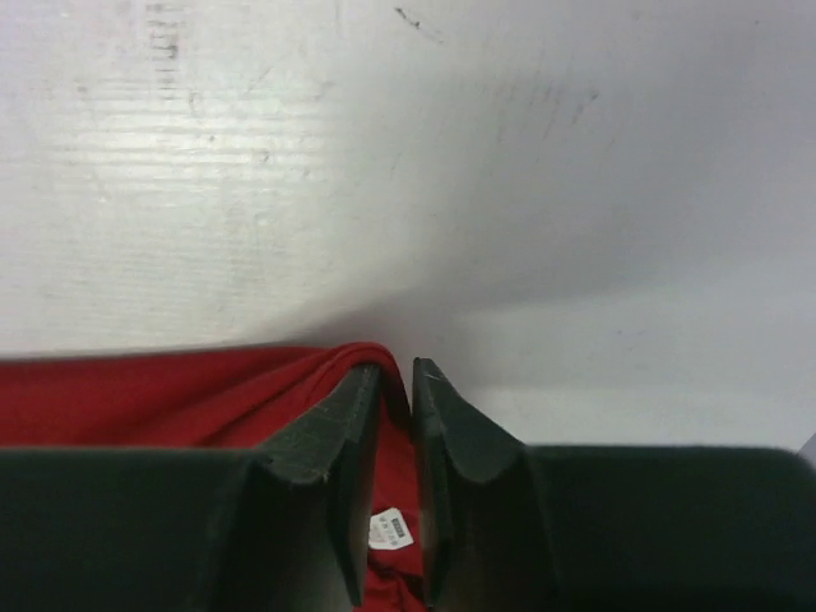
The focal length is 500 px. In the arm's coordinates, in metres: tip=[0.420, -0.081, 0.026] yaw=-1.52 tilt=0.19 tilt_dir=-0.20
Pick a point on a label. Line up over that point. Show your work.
Label: at (394, 527)
Spot straight below the gripper: (393, 323)
Offset right in the image ≈ -0.001 m
Offset up in the image ≈ -0.093 m
Image right, in the arm's axes = (cos(yaw), sin(yaw)) = (cos(-1.52), sin(-1.52)) = (0.051, -0.999)
Image up, in the arm's axes = (-sin(yaw), cos(yaw)) = (0.999, 0.051)
Move = offset right · image right + offset up · image up = -0.001 · (0.051, -0.999) + (-0.093) · (0.999, 0.051) = (-0.093, -0.004) m
Target = tip + move = (0.420, -0.081) + (-0.093, -0.004) = (0.327, -0.085) m
Length of the move = √((-0.093)² + (-0.004)²) = 0.093 m
Lined up before the move (within 0.02 m)? 0.093 ≥ 0.02, so no
